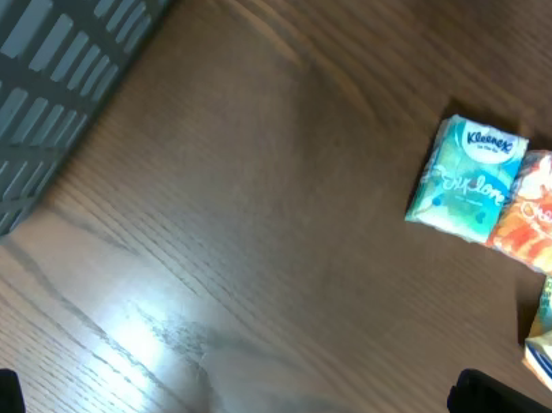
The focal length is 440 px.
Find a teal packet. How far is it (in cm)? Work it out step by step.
Location: (472, 166)
Opposite edges: (448, 231), (485, 126)
Apparent size = √((485 − 448)² + (231 − 126)²) = 111 px
Actual size ≈ 7.2 cm
Depth = focal length × actual size ÷ apparent size = 440 × 7.2 ÷ 111 = 28.5 cm
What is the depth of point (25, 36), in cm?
16.4
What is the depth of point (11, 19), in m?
0.15
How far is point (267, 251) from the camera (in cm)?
33.0
